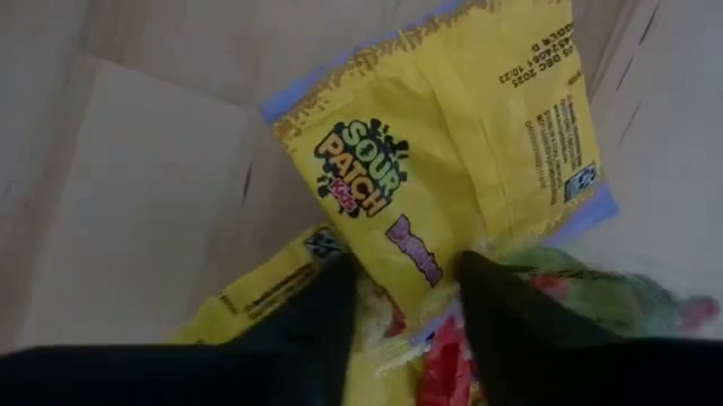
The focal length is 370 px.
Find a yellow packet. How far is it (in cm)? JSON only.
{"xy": [435, 134], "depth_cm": 8.8}
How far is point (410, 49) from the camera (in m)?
0.09
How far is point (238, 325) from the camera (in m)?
0.09
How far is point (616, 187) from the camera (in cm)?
11.3
